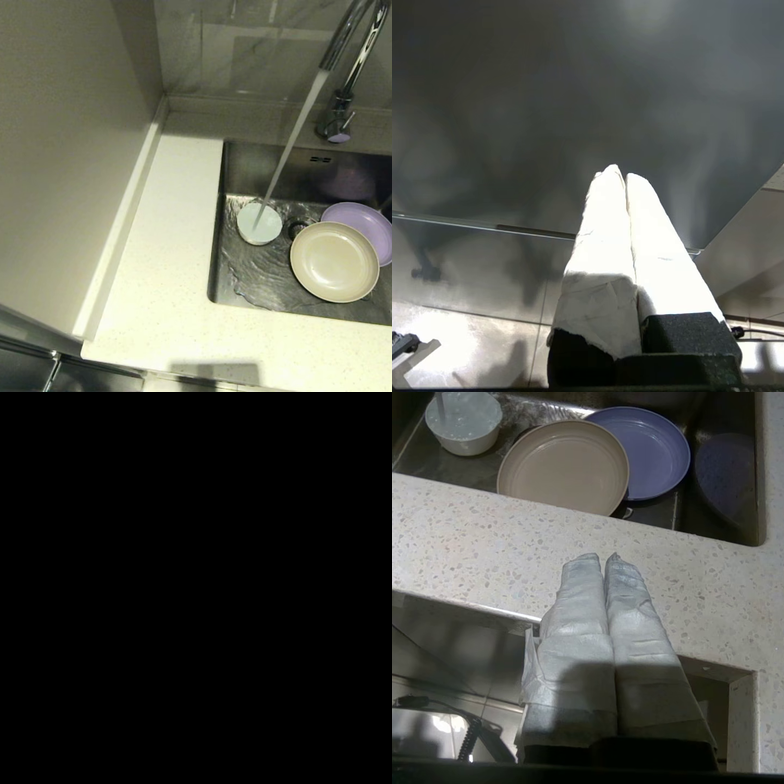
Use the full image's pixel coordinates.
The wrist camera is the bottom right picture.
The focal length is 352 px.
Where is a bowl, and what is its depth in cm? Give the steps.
Pixel: (464, 419)
Edge pixels: (426, 424), (500, 424)
Apparent span = 500 - 426 = 74 px
Real span ~ 11.2 cm
Depth = focal length * real span / apparent span = 352 * 11.2 / 74 = 53.3 cm
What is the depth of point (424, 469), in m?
0.551
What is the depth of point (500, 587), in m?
0.241
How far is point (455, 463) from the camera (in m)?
0.560
